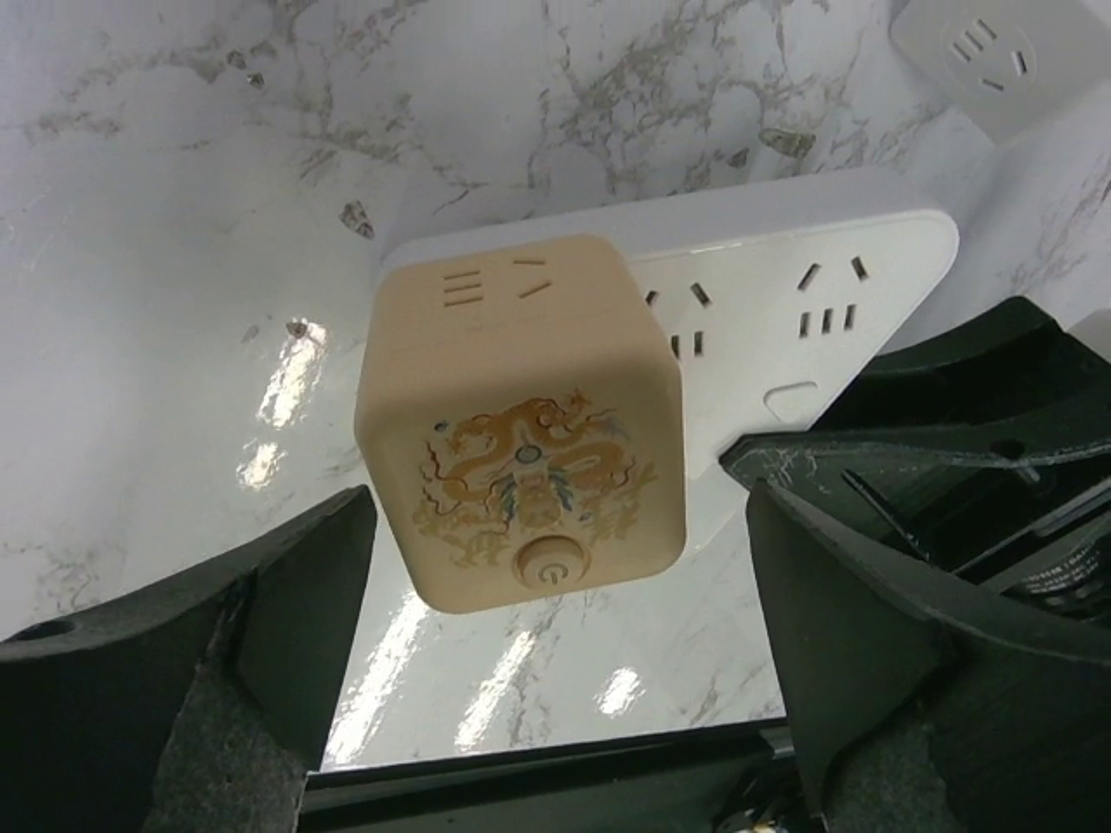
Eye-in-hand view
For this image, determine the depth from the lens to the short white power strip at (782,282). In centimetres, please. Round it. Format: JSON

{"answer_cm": 17}

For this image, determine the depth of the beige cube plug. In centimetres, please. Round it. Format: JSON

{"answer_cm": 11}

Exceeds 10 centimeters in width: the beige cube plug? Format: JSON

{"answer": false}

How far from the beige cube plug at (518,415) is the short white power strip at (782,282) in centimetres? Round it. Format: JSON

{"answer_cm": 9}

